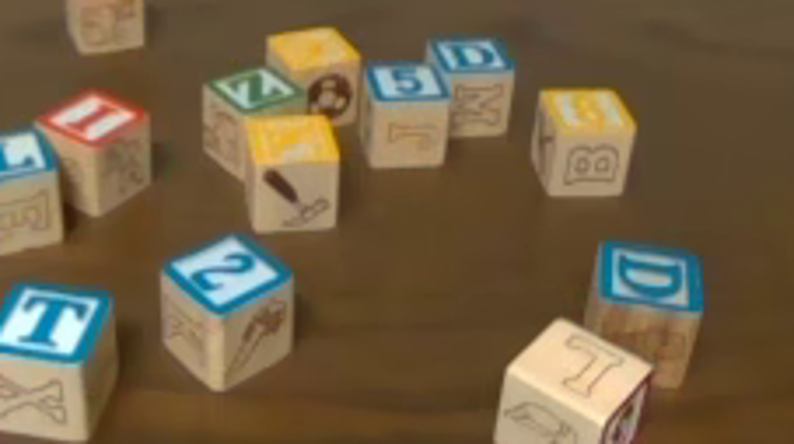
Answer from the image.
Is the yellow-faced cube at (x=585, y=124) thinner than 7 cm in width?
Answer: yes
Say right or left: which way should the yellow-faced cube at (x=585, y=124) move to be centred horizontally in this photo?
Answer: left
